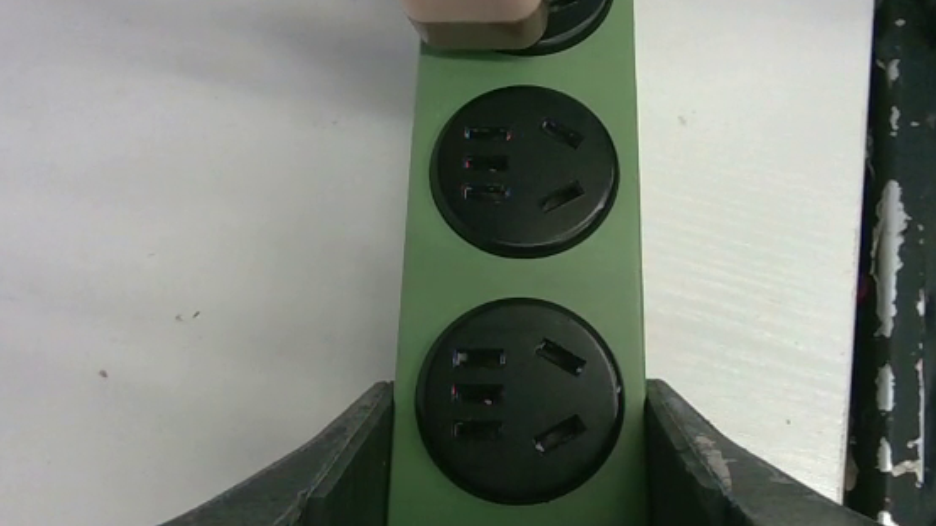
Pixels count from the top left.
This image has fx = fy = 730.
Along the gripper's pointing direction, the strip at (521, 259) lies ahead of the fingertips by 1.4 centimetres.
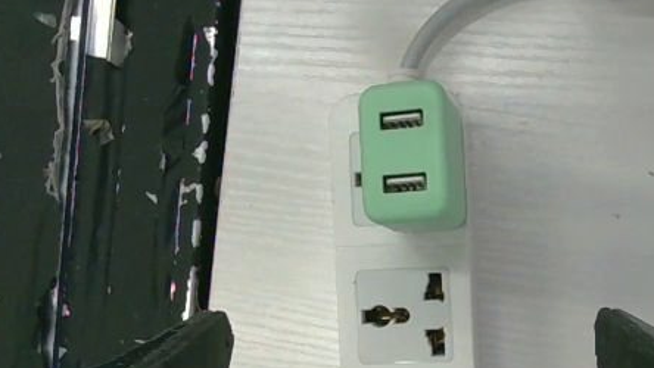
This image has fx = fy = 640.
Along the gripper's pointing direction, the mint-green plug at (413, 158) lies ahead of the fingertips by 5.1 centimetres.
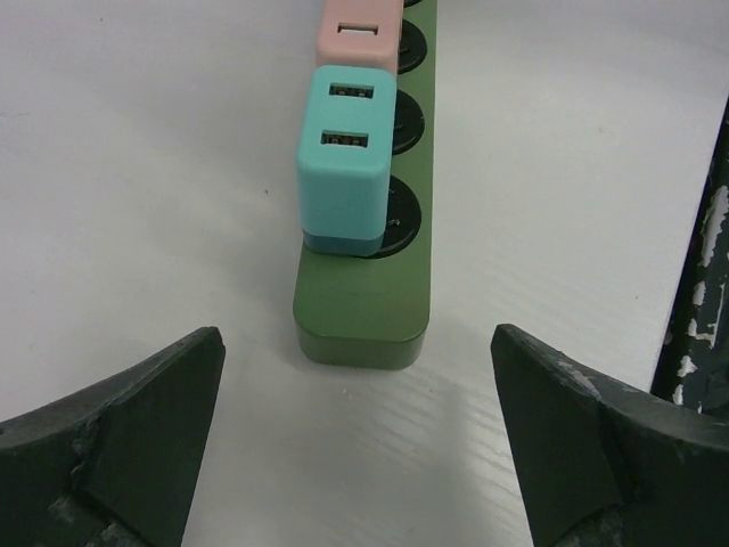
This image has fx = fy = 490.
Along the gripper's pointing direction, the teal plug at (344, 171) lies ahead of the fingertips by 2.2 centimetres.
